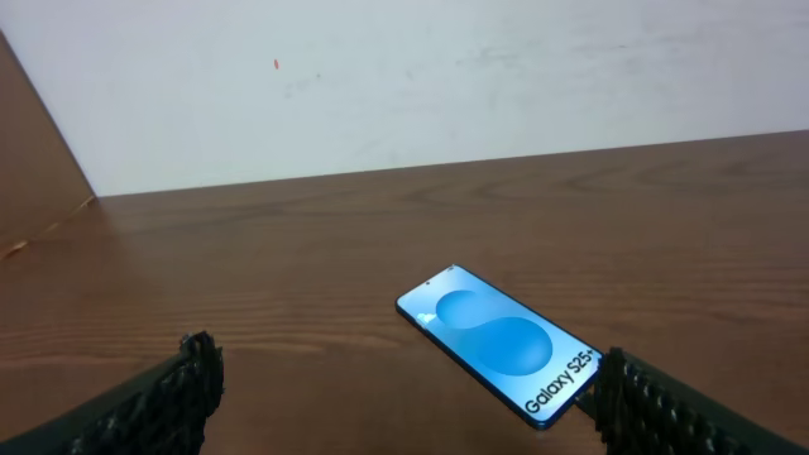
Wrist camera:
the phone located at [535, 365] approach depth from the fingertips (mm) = 137
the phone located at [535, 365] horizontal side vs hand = right
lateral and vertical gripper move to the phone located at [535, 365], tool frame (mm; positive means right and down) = 87, 133
